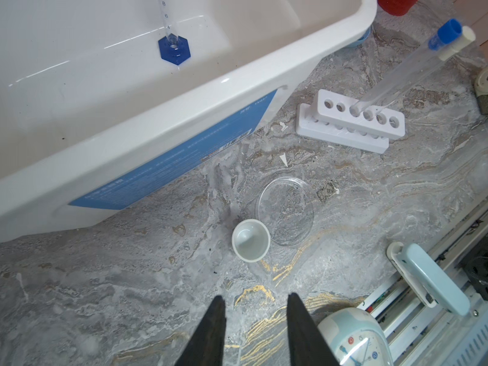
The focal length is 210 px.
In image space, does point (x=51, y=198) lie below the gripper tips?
no
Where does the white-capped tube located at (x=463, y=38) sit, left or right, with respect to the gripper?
right
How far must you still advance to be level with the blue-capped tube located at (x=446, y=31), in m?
0.154 meters
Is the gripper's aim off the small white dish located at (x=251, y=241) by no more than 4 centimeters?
no
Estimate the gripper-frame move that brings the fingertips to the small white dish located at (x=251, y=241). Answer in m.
left by 0.003 meters, then down by 0.086 meters, then forward by 0.145 meters
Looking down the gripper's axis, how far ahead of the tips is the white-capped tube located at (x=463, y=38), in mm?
151 millimeters
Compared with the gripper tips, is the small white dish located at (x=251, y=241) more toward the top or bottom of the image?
top
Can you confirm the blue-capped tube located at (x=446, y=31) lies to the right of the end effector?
yes
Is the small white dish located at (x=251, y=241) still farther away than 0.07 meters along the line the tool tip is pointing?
yes
